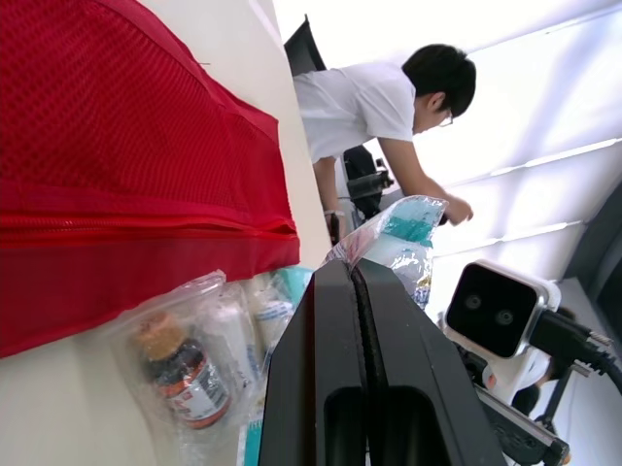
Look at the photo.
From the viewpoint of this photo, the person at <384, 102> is 996 millimetres away.
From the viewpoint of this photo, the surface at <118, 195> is 162 millimetres away.
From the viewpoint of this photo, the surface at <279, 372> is 62 millimetres away.
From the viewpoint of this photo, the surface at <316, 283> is 78 millimetres away.
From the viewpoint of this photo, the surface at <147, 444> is 162 millimetres away.
